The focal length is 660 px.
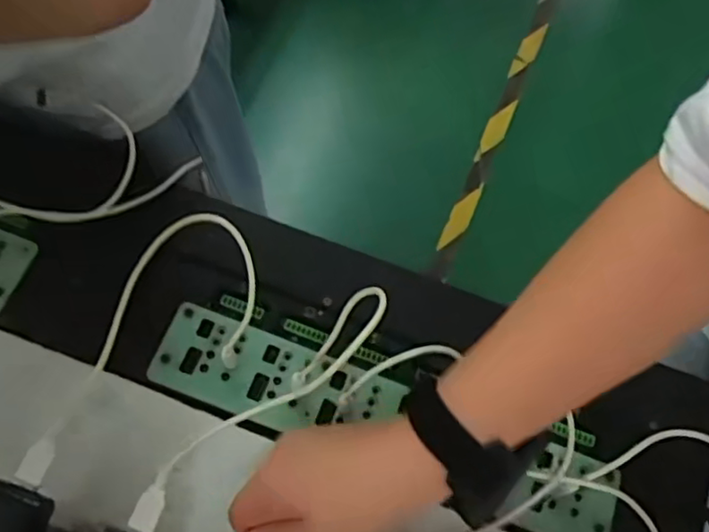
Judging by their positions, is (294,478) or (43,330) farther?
(43,330)

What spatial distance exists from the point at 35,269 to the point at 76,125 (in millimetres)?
143

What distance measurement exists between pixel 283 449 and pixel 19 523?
149 mm

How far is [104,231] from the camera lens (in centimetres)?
47.5

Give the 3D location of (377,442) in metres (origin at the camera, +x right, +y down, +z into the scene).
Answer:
(0.012, 0.093, 0.345)

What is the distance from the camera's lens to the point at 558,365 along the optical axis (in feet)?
1.031

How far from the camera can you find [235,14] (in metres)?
1.466

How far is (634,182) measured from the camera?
0.340 m

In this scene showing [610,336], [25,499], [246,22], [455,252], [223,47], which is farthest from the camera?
[246,22]

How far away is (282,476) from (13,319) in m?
0.236

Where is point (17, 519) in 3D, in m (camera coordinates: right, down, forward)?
(-0.184, 0.139, 0.362)

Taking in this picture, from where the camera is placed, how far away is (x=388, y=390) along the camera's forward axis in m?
0.453

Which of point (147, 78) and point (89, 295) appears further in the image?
point (147, 78)

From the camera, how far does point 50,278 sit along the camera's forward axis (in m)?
0.467

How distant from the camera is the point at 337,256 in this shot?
0.485m

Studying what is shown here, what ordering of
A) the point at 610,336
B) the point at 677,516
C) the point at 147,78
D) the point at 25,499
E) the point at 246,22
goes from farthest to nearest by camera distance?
the point at 246,22 > the point at 147,78 > the point at 677,516 > the point at 25,499 > the point at 610,336

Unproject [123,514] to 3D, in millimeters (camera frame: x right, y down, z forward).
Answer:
(-142, 153, 406)

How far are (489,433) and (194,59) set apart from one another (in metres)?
0.397

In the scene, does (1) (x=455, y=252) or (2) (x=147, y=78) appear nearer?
(2) (x=147, y=78)

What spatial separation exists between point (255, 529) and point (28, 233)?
27.6cm

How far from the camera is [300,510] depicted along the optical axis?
334mm

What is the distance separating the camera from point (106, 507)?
1.339ft

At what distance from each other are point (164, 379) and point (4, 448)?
0.343 ft
